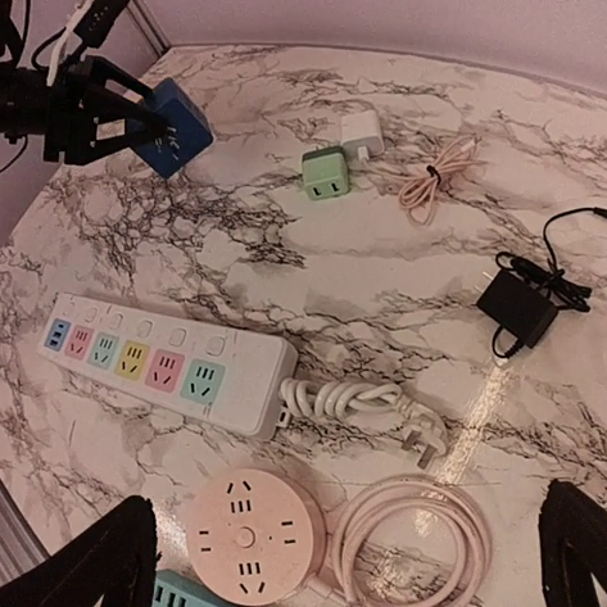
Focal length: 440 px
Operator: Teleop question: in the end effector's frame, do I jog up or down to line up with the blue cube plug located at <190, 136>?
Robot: up
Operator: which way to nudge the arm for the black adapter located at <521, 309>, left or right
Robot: right
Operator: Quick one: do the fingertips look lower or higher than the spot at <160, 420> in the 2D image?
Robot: lower
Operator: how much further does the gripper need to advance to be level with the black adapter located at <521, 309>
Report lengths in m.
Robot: about 0.196 m
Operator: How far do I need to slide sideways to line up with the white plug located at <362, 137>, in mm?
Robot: right 24 mm
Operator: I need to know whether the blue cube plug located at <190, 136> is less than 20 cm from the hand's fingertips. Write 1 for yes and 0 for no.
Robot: 0
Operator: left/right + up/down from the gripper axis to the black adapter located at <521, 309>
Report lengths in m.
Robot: right 0.127 m, then down 0.045 m
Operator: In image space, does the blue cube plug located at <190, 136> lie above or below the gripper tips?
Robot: above
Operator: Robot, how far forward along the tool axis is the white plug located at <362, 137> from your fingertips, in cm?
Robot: about 38.0 cm
